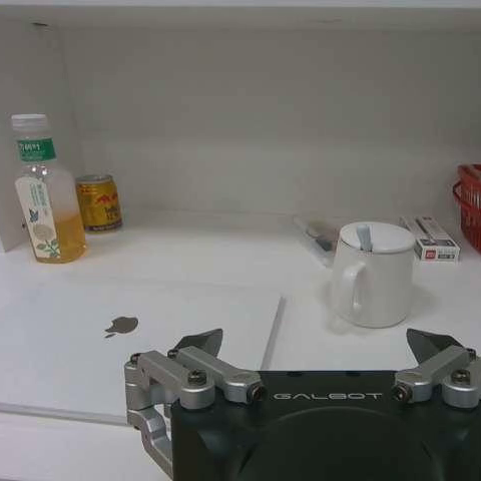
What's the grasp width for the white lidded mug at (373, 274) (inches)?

3.5 inches

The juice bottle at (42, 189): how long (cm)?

20.3 centimetres

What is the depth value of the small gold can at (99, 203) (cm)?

65.4 centimetres

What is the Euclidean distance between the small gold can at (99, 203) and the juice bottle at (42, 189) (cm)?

13.1 centimetres

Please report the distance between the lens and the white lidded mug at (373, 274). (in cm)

41.4 centimetres

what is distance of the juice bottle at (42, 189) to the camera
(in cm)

52.3 centimetres

